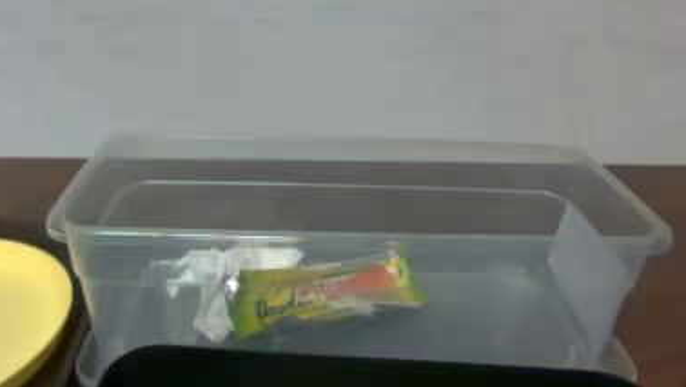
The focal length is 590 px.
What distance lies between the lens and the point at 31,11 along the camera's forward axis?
0.53 m

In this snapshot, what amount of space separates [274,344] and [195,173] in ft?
0.43

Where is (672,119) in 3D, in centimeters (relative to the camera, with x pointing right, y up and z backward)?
(33.9, 7.6, -63.3)

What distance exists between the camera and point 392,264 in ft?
1.00

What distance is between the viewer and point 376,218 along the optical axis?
418 mm

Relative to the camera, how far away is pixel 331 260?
29.9 centimetres

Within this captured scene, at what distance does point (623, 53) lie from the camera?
0.60 meters

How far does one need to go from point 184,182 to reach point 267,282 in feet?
0.40

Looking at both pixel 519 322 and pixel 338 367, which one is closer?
pixel 338 367

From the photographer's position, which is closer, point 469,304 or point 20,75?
point 469,304

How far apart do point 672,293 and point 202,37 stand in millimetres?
448

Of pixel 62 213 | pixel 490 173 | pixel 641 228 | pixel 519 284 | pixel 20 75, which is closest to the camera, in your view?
pixel 62 213

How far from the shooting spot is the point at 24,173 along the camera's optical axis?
567 mm

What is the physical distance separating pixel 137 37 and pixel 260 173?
0.806 ft

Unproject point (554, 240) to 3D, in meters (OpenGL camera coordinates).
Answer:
(0.109, -0.025, -0.312)

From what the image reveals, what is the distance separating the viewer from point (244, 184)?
39.7 centimetres

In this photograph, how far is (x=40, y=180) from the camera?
1.823ft

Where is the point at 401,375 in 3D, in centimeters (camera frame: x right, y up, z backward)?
(3.0, -9.2, -29.6)

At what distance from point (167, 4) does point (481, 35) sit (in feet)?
0.96

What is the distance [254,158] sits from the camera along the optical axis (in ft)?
1.29

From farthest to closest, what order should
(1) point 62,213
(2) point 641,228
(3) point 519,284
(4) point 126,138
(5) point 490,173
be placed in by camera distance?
(5) point 490,173
(4) point 126,138
(3) point 519,284
(2) point 641,228
(1) point 62,213

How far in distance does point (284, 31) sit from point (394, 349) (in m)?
0.34

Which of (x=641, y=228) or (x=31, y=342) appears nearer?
(x=641, y=228)
